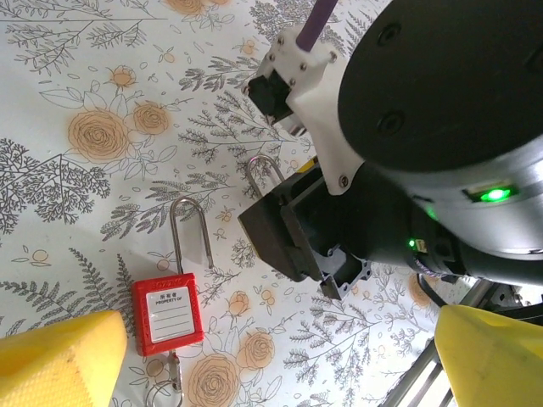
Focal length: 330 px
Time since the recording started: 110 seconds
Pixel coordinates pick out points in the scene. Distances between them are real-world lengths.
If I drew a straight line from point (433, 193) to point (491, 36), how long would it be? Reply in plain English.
Close to 32 millimeters.

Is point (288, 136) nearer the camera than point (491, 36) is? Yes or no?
No.

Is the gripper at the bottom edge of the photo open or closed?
It is open.

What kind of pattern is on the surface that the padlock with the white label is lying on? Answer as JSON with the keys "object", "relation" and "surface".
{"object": "padlock", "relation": "on", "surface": "floral-patterned surface"}

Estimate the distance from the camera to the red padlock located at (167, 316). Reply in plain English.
It's 207 millimeters away.

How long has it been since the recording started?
110 seconds

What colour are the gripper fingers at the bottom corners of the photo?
The gripper fingers are yellow.

